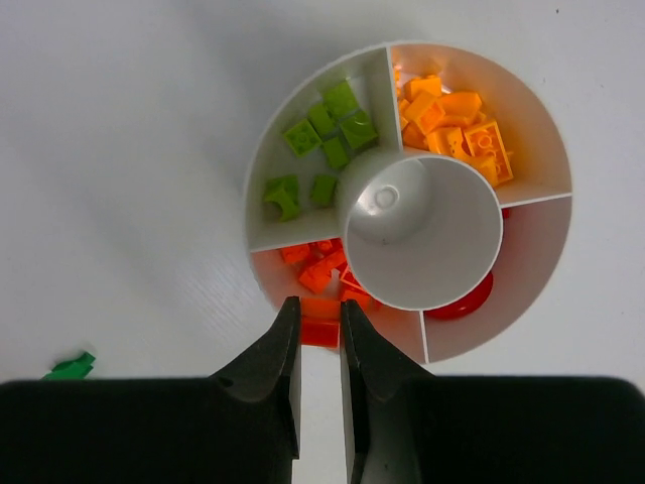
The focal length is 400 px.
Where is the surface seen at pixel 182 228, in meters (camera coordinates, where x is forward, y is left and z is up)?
(0.269, 0.100, 0.013)

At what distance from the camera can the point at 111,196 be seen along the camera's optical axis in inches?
10.29

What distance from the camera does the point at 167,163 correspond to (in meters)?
0.256

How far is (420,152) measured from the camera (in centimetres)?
15.4

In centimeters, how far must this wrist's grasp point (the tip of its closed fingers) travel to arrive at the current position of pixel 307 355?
16.3

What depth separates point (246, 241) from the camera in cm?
17.5

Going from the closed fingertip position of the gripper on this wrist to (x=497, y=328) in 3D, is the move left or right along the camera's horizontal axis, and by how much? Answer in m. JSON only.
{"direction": "right", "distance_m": 0.086}

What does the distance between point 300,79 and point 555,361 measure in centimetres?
28.0

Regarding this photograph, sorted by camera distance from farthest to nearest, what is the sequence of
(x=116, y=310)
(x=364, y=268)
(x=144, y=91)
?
(x=116, y=310)
(x=144, y=91)
(x=364, y=268)

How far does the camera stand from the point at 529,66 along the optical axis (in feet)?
0.799

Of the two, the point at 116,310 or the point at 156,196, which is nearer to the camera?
the point at 156,196

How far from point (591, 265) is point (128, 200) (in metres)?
0.326

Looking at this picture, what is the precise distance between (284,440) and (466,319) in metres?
0.174

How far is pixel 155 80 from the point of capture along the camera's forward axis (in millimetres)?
241

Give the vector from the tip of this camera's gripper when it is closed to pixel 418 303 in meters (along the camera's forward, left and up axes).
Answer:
(0.014, -0.039, -0.001)

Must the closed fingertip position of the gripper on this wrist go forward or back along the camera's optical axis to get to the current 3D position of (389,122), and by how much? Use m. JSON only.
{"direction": "forward", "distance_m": 0.029}

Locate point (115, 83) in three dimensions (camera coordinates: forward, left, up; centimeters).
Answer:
(24.1, 13.2, 10.0)

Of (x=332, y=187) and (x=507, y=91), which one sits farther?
(x=332, y=187)

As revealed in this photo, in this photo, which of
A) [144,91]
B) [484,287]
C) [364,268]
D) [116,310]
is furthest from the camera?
[116,310]

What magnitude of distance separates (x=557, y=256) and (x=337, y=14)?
182 millimetres

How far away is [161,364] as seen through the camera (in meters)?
0.299

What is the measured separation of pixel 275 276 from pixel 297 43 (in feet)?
0.467

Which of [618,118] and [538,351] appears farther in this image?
[538,351]

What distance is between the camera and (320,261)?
0.754 feet

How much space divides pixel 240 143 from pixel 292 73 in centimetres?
5.4

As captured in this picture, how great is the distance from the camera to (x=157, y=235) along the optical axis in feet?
0.885

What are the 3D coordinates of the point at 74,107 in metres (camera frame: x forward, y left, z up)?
(0.245, 0.160, 0.087)
